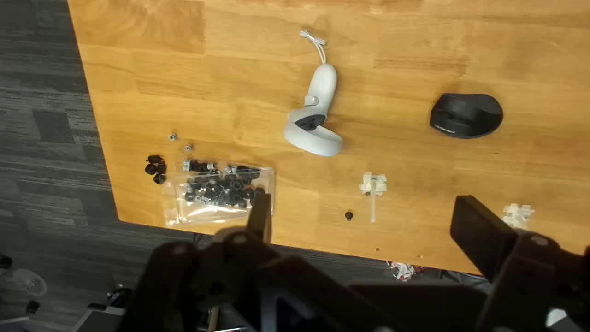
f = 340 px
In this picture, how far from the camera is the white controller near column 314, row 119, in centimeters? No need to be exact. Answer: It's 54 cm away.
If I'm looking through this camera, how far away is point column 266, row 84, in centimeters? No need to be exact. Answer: Around 56 cm.
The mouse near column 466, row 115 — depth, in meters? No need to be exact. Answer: Depth: 0.50 m.
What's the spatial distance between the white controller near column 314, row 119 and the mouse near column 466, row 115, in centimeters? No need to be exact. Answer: Around 23 cm, point to point.
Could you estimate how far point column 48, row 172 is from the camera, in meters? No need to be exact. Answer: 1.73 m or so.
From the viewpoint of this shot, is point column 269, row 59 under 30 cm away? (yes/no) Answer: no
